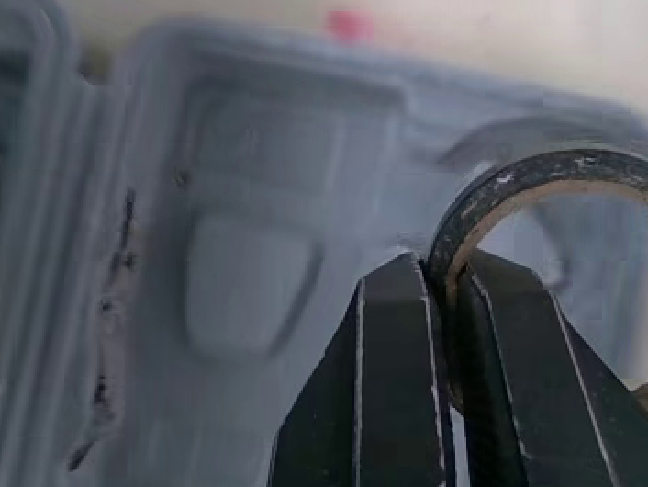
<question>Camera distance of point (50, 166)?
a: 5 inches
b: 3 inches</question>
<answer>a</answer>
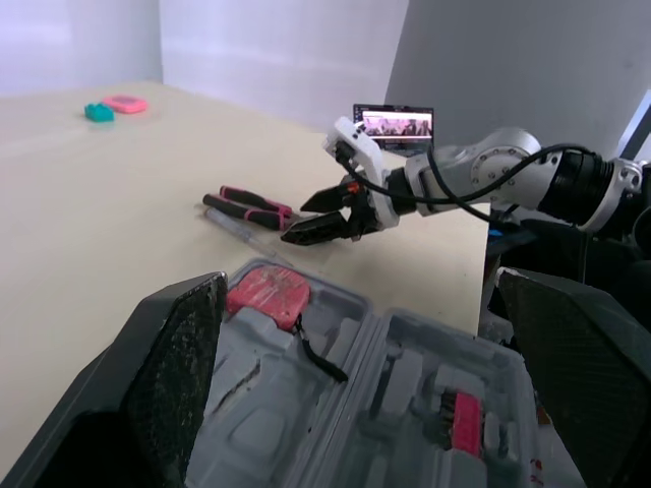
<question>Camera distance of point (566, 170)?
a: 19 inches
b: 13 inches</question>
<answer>b</answer>
